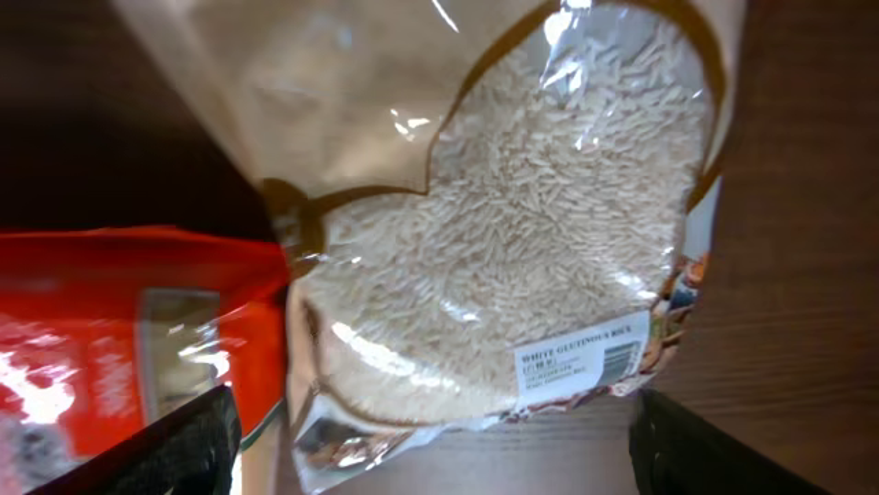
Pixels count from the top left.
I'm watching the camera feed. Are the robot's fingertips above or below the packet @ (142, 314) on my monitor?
below
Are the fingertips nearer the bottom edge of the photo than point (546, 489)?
no
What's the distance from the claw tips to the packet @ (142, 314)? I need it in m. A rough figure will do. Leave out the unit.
0.07
